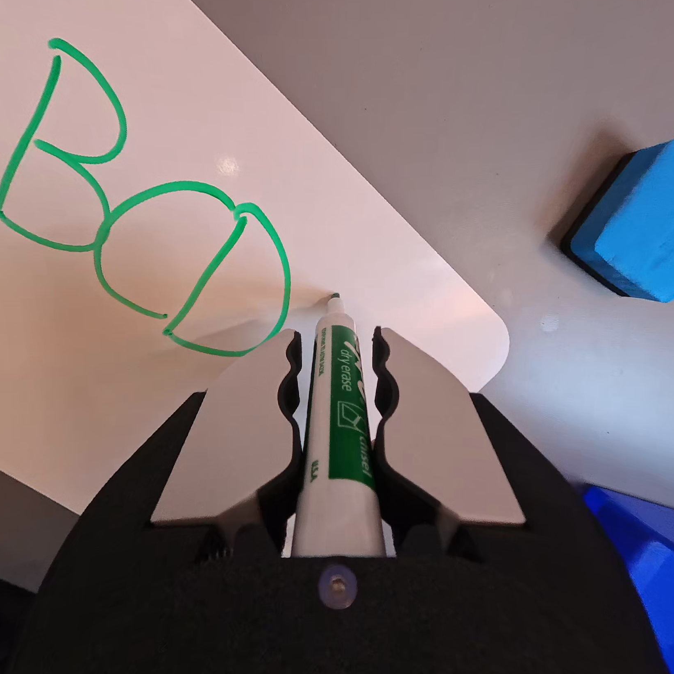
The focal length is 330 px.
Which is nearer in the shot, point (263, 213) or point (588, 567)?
point (588, 567)

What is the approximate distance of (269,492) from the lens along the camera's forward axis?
66mm

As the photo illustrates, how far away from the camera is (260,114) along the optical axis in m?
0.143

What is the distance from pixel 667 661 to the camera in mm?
228

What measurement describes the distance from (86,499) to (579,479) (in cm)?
28.2

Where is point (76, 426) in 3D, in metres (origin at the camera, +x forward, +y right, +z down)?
(0.168, -0.134, 0.046)

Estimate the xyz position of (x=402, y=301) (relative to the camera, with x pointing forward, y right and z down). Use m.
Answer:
(0.162, 0.032, -0.017)

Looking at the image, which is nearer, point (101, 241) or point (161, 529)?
point (161, 529)

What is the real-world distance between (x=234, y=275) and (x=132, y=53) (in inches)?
3.57

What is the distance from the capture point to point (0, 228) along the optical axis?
0.147 metres

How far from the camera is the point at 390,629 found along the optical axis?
0.043m

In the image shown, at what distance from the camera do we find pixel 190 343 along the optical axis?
16.2cm

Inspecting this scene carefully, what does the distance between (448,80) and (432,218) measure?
2.10 inches

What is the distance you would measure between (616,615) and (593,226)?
0.495ft

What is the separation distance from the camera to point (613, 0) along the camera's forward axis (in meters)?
0.141

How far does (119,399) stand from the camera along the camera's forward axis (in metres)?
0.166

